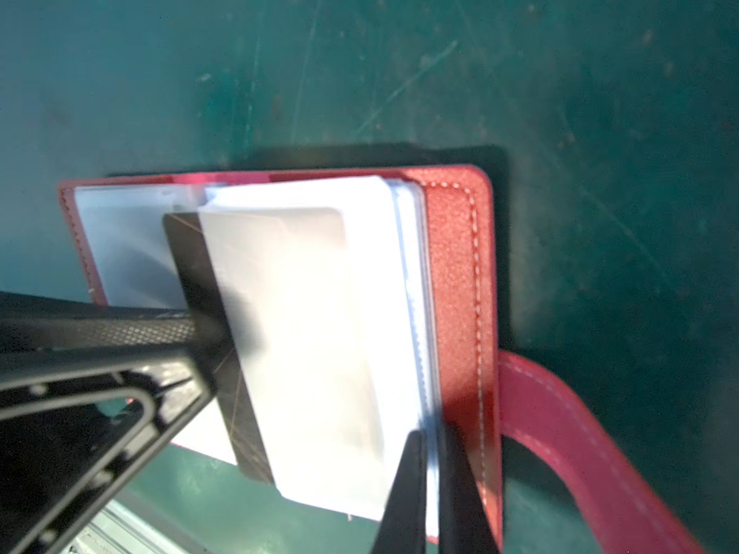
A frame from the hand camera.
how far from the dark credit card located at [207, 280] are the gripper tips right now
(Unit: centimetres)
7.7
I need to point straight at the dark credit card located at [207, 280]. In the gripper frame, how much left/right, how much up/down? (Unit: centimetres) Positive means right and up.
-6.2, 3.4
